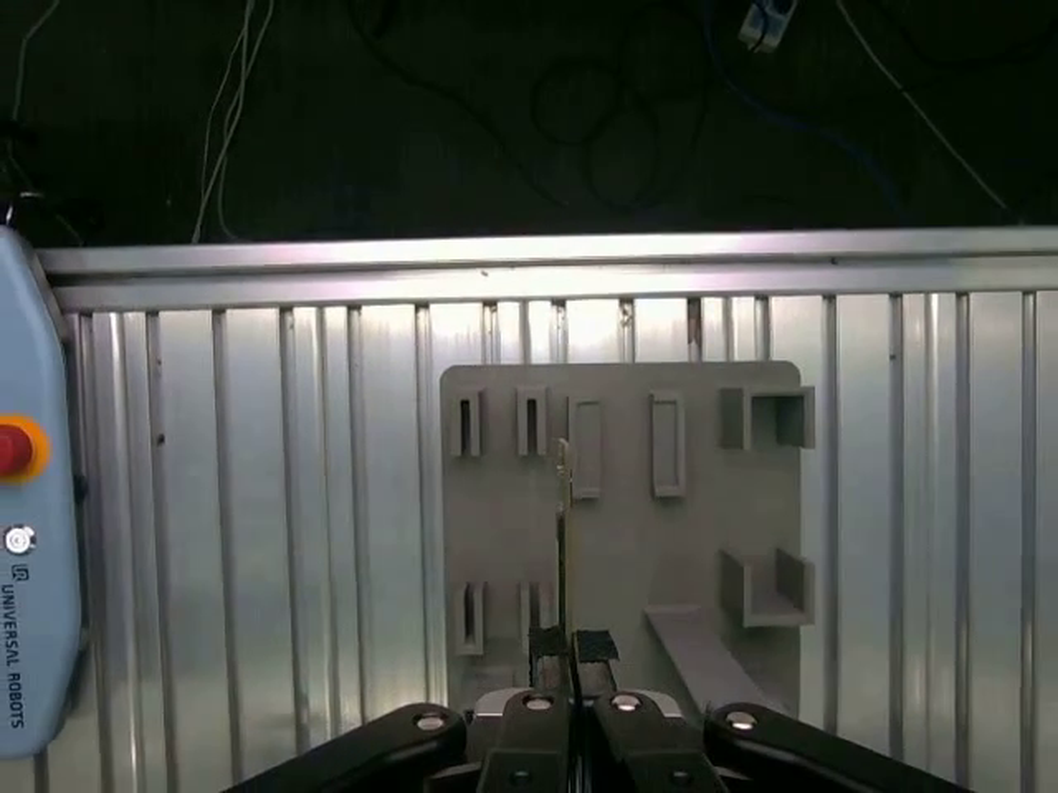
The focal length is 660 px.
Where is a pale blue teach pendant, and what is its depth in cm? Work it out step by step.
Position in the image: (37, 564)
Edge pixels: (42, 268), (42, 750)
Span in the image = 750 − 268 = 482 px
Physical span ≈ 26.8 cm
Depth = focal length × physical span / span in the image = 660 × 26.8 / 482 = 36.7 cm
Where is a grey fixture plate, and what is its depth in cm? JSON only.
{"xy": [662, 554], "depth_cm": 37.8}
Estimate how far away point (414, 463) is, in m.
0.386
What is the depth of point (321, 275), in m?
0.383
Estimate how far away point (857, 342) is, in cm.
38.3
